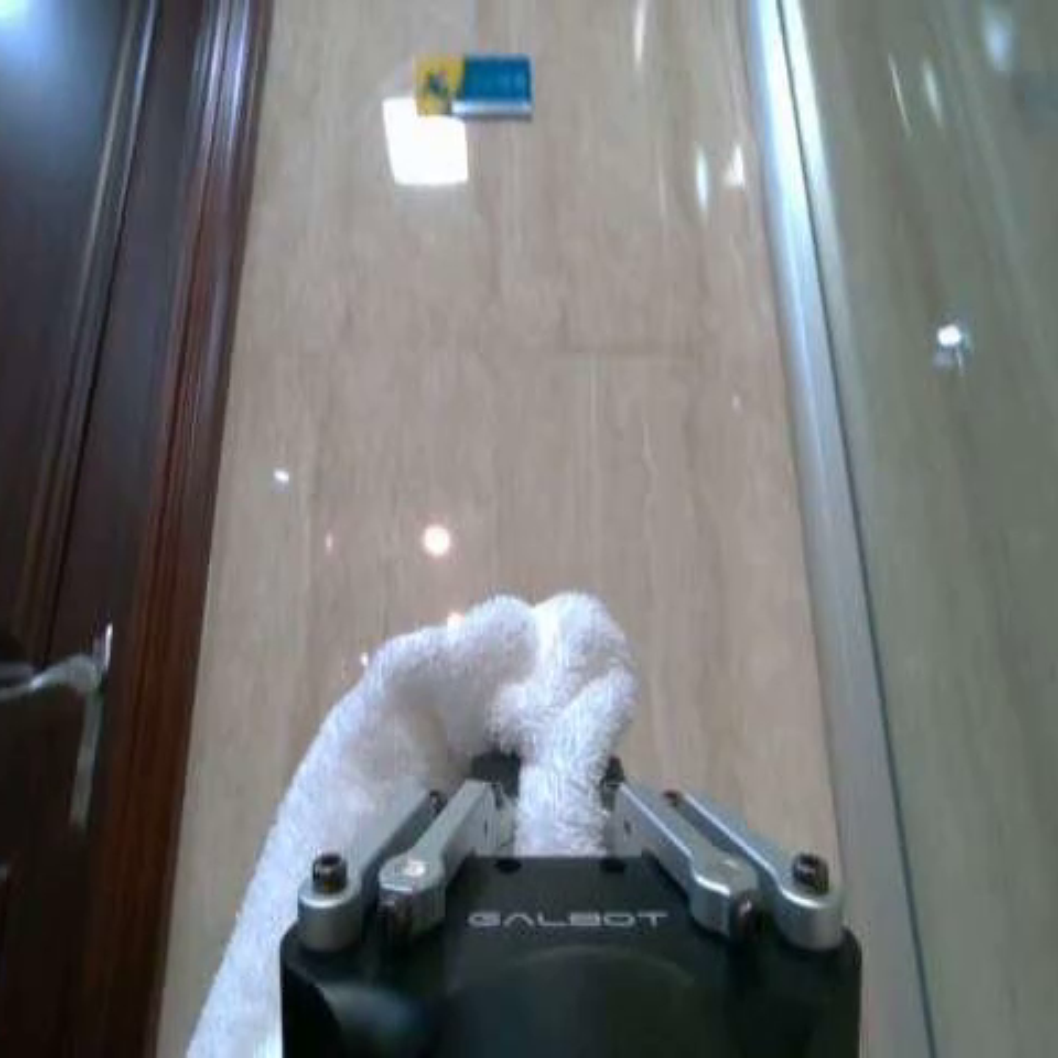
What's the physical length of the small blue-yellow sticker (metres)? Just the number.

0.118

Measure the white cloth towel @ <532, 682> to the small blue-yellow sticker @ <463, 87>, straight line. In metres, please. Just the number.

0.661

